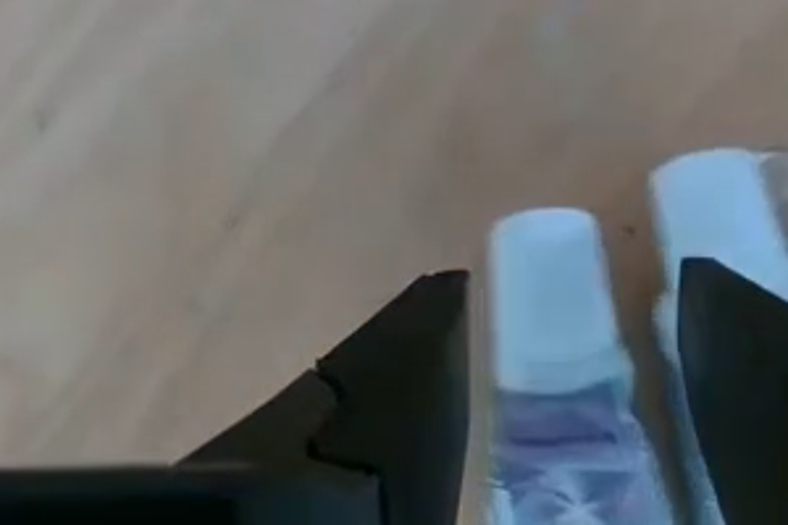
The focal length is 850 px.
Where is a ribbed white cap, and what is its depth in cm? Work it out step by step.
Position in the image: (563, 355)
Edges: (542, 211), (565, 389)
Size in pixels = √((565 − 542)² + (389 − 211)²) = 179 px
True size ≈ 2.5 cm
Distance = focal length × true size / size in pixels = 850 × 2.5 / 179 = 11.9 cm
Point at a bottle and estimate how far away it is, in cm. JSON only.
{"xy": [579, 507], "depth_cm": 11.9}
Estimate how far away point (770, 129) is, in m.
0.131
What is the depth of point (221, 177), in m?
0.129
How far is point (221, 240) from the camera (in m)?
0.131
